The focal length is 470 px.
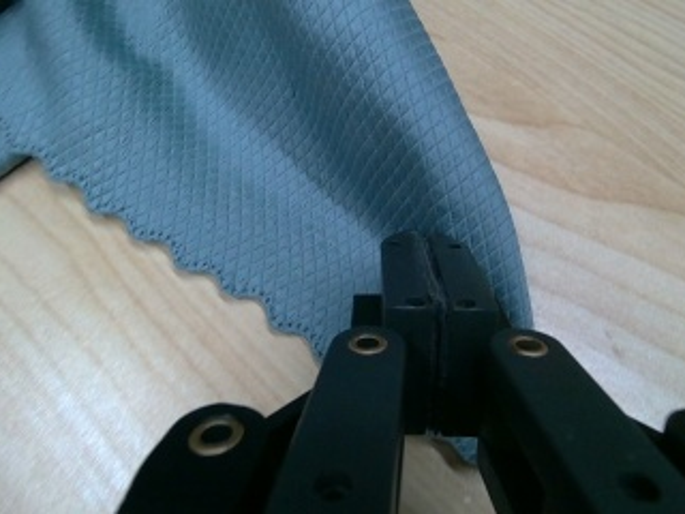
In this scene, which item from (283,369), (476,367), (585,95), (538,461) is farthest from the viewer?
(585,95)

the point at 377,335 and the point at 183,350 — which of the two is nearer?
the point at 377,335

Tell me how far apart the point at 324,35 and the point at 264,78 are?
0.025 meters

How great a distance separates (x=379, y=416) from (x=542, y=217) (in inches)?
3.38

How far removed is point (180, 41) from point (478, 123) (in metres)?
0.085

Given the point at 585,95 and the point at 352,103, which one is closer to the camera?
the point at 352,103

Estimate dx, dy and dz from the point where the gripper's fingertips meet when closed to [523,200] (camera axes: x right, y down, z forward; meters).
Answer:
(0.031, -0.022, 0.011)

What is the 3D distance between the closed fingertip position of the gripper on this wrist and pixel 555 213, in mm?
44

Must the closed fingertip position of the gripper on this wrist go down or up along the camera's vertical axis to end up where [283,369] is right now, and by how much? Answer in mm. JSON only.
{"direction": "down", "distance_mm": 19}

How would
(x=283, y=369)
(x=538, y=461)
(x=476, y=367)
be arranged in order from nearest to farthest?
1. (x=538, y=461)
2. (x=476, y=367)
3. (x=283, y=369)

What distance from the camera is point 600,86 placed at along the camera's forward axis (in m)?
0.139

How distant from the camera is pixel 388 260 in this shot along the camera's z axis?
9.0cm

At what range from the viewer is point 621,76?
0.140 m

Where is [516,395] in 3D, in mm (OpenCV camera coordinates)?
(23, 18, 60)

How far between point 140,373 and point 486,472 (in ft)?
0.250

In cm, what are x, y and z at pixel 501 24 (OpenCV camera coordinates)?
(5.3, -7.8, 15.1)

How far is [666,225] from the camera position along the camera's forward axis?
0.118m

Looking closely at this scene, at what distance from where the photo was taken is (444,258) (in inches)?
3.52

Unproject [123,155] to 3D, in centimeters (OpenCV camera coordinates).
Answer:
(-4.9, -2.3, 11.0)

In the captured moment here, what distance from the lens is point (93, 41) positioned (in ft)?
0.412

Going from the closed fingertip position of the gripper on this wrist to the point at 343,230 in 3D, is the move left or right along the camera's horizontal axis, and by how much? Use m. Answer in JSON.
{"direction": "left", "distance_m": 0.018}

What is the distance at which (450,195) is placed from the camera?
0.092 metres

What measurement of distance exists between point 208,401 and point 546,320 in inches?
3.15

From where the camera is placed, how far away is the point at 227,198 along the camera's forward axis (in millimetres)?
104

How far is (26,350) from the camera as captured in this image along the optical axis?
110 millimetres

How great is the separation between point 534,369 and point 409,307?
2.1 centimetres

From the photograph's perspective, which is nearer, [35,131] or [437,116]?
[437,116]
